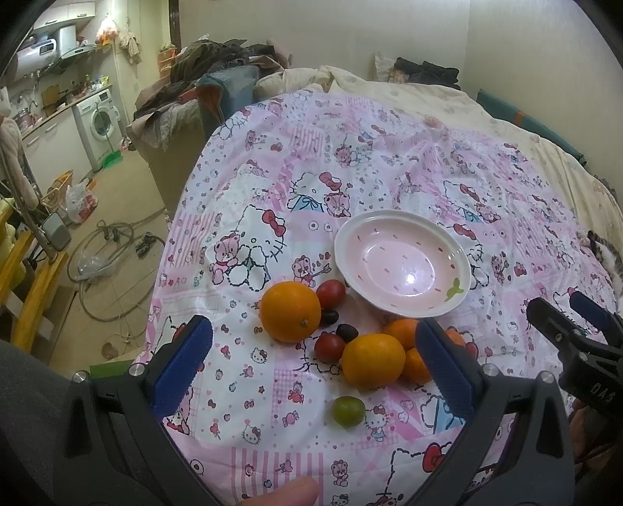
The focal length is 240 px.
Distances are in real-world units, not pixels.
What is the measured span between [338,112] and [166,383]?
74.7cm

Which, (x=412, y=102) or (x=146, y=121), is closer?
(x=146, y=121)

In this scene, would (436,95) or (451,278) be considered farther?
(436,95)

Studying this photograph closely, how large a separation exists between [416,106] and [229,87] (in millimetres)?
923

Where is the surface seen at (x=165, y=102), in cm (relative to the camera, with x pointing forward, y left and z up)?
(62.3, 53.3, 53.0)

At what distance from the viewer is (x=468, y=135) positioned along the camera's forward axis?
2.391ft

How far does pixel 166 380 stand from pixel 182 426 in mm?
173

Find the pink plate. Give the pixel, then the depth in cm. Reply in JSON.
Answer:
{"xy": [459, 259], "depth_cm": 30.8}

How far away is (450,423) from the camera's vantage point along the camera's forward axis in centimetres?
16.3

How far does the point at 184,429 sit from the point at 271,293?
0.168 meters

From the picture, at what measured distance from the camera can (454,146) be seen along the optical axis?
1.759 feet

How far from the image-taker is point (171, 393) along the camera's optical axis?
0.061 metres

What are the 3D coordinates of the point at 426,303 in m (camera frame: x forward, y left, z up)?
(0.272, -0.142, -0.067)

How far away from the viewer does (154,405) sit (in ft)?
0.166

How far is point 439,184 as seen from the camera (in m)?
0.471

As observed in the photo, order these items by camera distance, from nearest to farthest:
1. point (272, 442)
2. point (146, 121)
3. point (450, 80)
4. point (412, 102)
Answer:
1. point (272, 442)
2. point (146, 121)
3. point (412, 102)
4. point (450, 80)

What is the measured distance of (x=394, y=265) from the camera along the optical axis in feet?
1.076

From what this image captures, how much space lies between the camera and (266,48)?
0.964 meters
